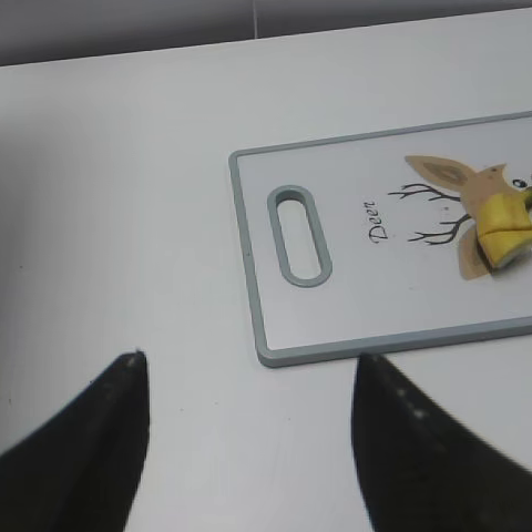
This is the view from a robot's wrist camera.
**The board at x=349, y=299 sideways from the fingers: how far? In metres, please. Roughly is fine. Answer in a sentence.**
The left/right displacement of the board relative to the tool tip is 0.08 meters to the right.

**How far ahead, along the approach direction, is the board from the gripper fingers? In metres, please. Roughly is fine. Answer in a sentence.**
Counting only the direction the gripper points, the board is ahead of the jaw tips by 0.27 meters.

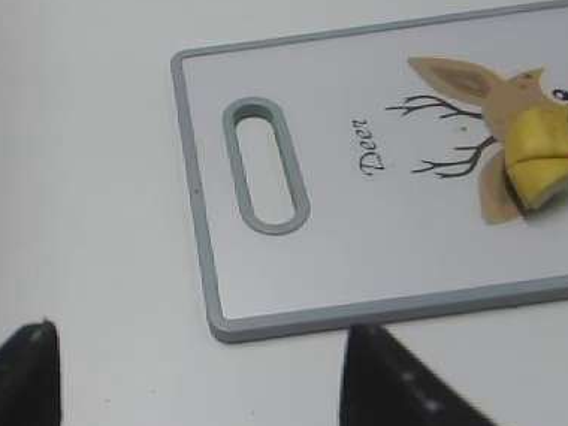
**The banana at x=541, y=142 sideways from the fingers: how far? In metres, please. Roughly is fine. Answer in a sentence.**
The left/right displacement of the banana at x=541, y=142 relative to the tool tip is 0.19 meters to the right.

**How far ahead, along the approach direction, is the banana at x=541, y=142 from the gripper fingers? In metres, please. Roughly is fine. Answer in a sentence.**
Counting only the direction the gripper points, the banana at x=541, y=142 is ahead of the jaw tips by 0.29 meters.

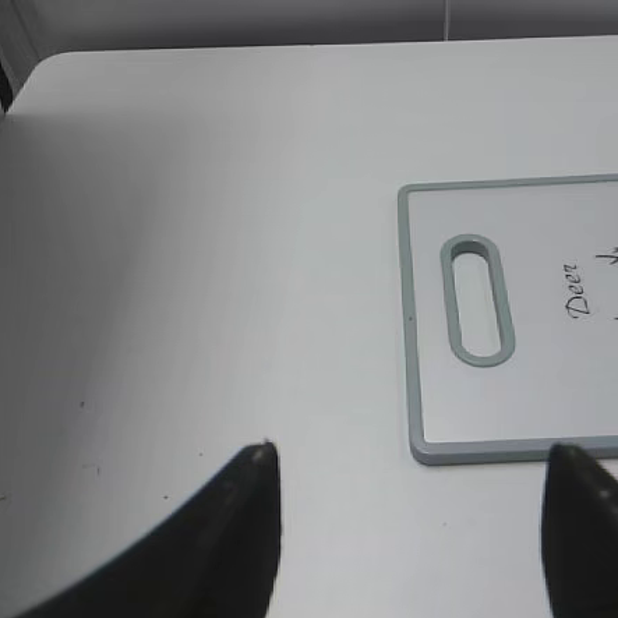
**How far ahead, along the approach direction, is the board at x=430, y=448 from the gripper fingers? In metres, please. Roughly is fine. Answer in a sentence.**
Counting only the direction the gripper points, the board at x=430, y=448 is ahead of the jaw tips by 0.22 meters.

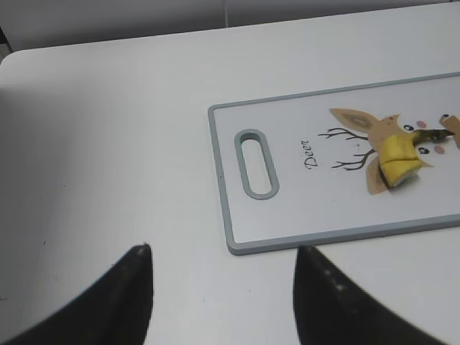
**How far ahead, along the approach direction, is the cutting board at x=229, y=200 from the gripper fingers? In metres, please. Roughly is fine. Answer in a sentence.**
Counting only the direction the gripper points, the cutting board at x=229, y=200 is ahead of the jaw tips by 0.28 meters.

